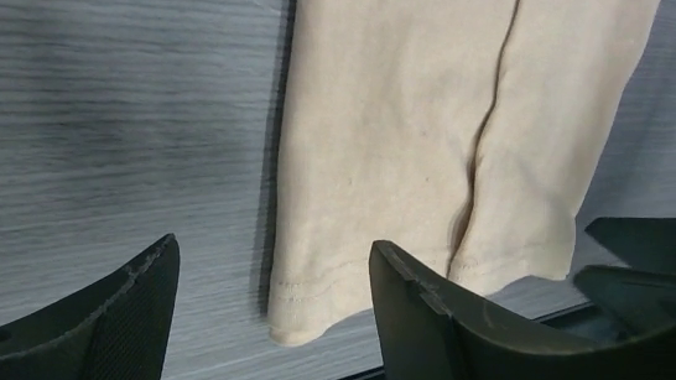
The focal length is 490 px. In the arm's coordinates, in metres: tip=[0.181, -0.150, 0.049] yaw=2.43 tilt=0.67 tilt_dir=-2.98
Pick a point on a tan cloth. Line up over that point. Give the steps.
Tan cloth: pixel (458, 77)
Spot straight below the gripper: (230, 203)
Gap right in the image ≈ 0.108 m
Gap up in the image ≈ 0.039 m
Image right, in the arm's axes = (cos(yaw), sin(yaw)) = (cos(2.43), sin(2.43)) = (-0.757, 0.653)
Image up, in the arm's axes = (-sin(yaw), cos(yaw)) = (-0.653, -0.757)
Move = gap right * image right + gap up * image up = 0.108 * (-0.757, 0.653) + 0.039 * (-0.653, -0.757) = (-0.107, 0.041) m
Target = tip + move = (0.181, -0.150) + (-0.107, 0.041) = (0.074, -0.109) m
Length of the move = sqrt((-0.107)^2 + 0.041^2) = 0.115 m
Already lined up (within 0.02 m)? 0.115 >= 0.02, so no
